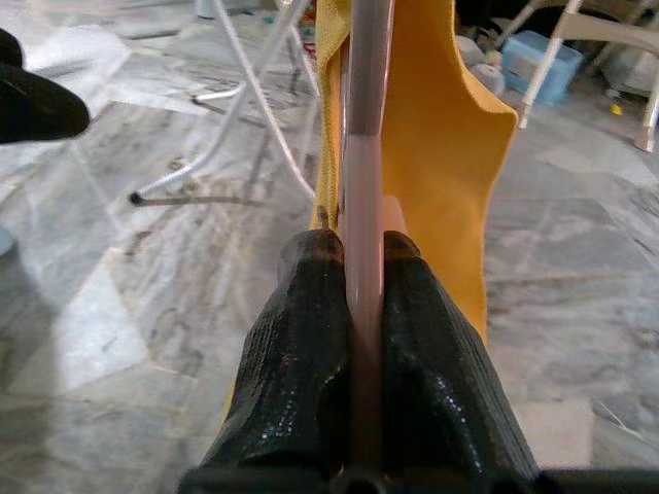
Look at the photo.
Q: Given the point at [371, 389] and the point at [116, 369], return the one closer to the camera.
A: point at [371, 389]
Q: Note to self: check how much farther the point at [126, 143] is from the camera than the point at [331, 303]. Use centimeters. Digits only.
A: 113.2
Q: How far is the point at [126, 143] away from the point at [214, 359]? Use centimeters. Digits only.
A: 72.1
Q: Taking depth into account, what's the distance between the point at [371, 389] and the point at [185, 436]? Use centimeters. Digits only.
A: 79.6
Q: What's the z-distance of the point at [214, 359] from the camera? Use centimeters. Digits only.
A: 83.6
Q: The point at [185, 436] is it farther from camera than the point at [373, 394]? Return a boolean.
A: true
